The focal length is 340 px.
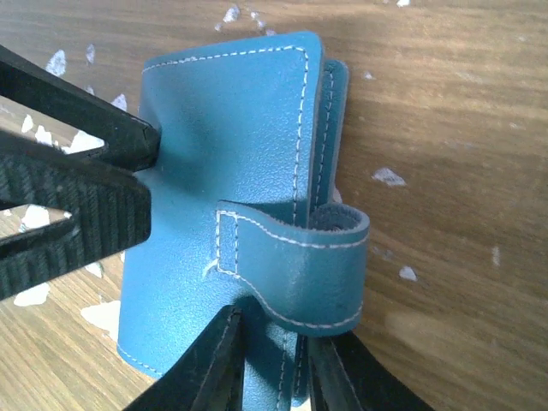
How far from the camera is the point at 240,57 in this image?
0.084m

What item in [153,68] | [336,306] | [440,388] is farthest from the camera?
[153,68]

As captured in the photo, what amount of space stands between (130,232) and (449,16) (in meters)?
0.095

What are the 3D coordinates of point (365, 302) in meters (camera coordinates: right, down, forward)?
(0.026, 0.027, 0.096)

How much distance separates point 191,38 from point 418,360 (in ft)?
0.435

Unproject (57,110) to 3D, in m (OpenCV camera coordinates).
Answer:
(-0.064, -0.029, 0.098)

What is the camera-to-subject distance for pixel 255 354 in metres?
0.087

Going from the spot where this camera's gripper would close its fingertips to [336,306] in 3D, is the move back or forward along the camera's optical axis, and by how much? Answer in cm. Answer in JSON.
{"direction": "back", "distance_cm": 3.0}

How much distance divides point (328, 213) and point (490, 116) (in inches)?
1.81

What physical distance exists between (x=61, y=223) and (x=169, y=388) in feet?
0.139

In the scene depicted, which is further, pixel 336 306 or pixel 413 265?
pixel 413 265

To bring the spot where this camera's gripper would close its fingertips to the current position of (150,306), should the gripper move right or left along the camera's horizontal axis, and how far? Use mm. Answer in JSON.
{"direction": "left", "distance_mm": 42}

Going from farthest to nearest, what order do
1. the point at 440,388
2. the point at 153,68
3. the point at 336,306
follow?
1. the point at 153,68
2. the point at 440,388
3. the point at 336,306

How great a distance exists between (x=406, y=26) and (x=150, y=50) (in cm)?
10.1

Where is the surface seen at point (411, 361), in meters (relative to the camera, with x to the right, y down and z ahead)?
(0.037, 0.042, 0.089)

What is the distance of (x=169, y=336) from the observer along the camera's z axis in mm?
106

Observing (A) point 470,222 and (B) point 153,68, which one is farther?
(B) point 153,68

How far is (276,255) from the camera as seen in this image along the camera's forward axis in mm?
69

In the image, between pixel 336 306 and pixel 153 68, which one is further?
pixel 153 68

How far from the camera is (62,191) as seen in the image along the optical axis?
0.063 metres

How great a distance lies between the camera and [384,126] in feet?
0.305

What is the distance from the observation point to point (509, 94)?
0.260 feet

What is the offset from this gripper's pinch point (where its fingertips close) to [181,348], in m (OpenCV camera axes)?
(-0.030, 0.011, 0.008)

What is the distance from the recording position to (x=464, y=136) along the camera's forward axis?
0.275ft

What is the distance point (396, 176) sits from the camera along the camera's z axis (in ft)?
0.301

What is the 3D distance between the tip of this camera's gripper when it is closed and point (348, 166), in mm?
49
